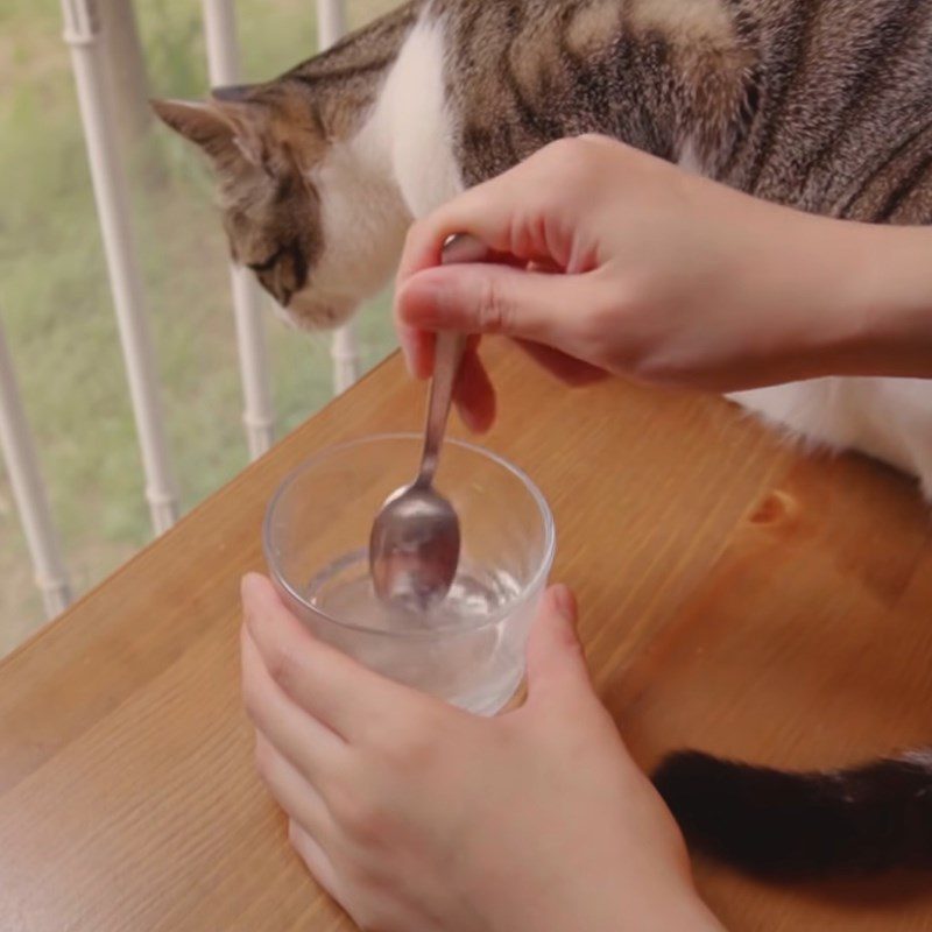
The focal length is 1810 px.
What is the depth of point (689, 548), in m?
0.60
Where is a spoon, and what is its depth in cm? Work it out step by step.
Pixel: (418, 503)
Endpoints: (404, 608), (464, 234)
Apparent size = sqrt((464 - 404)^2 + (608 - 234)^2) = 379 px
Real size: about 11.4 cm
Depth = focal length * real size / apparent size = 1810 * 11.4 / 379 = 54.4 cm
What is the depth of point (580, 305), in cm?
51.1
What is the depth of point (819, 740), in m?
0.53
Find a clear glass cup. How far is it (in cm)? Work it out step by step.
Pixel: (478, 593)
Endpoints: (277, 491), (529, 628)
Apparent size = sqrt((529 - 277)^2 + (628 - 491)^2) = 287 px
Real size: about 8.8 cm
Depth = focal length * real size / apparent size = 1810 * 8.8 / 287 = 55.5 cm
